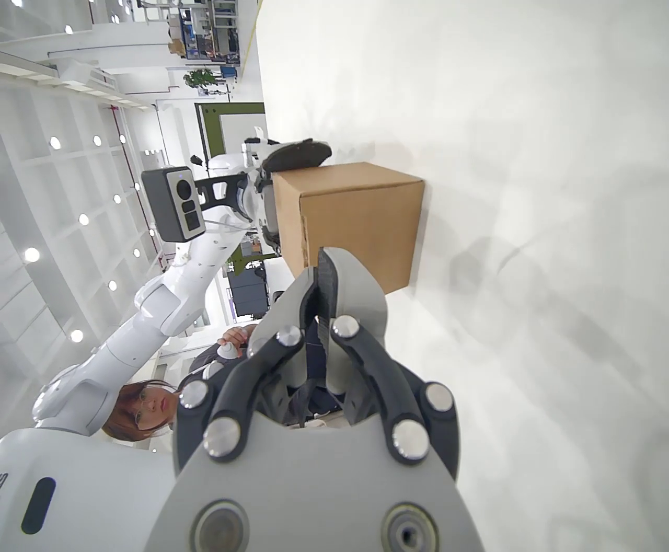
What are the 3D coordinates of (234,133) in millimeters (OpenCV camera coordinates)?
(-342, -489, 923)

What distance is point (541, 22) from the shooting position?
76mm

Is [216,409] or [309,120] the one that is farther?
[309,120]

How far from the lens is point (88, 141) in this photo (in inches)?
207.40

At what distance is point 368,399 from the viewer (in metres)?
0.072

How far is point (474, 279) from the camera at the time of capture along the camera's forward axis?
5.12 inches

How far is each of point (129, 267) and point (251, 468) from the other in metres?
7.742

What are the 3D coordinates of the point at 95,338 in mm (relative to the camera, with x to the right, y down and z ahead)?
(-4541, 1508, 4671)

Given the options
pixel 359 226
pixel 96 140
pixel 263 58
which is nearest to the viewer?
pixel 359 226

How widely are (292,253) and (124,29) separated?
7216 millimetres

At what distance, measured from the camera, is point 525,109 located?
0.090m

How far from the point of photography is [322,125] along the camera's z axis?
0.951 ft

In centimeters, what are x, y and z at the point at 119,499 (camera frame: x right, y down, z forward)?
(-28.7, 33.3, 30.8)

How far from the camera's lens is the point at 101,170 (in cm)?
556.0

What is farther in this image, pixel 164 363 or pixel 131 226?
pixel 131 226

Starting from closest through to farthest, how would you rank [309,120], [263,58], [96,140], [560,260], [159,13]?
[560,260], [309,120], [263,58], [159,13], [96,140]

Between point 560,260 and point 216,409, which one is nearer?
point 216,409

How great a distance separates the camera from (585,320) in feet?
0.272

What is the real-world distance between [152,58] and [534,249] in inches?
281.35

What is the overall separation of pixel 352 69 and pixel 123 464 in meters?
0.601

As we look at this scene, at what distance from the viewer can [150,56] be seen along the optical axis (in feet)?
15.333

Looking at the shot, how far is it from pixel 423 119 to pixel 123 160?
8484 millimetres

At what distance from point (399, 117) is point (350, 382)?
0.164m
